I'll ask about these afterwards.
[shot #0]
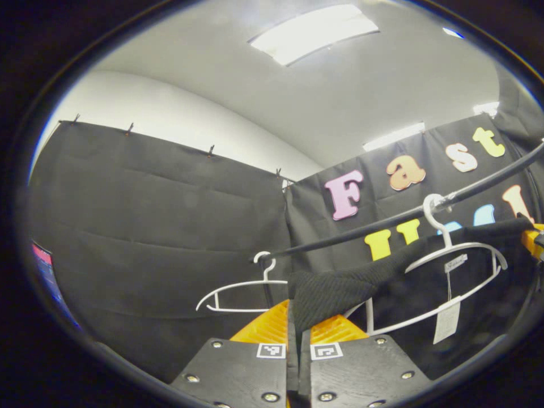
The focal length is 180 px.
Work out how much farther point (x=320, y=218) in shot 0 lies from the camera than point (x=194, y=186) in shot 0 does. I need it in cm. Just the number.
19.4
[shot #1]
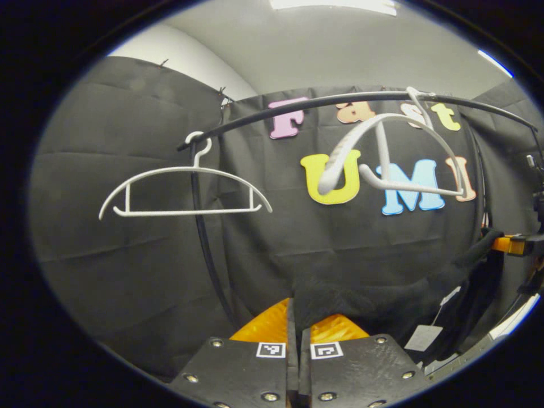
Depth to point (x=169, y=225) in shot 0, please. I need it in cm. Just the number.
81.1
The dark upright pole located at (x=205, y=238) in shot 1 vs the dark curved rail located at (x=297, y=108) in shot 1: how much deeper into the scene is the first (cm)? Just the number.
15.6
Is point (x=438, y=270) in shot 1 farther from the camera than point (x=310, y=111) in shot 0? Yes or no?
no
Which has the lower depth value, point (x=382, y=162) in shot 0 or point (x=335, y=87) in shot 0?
point (x=382, y=162) in shot 0
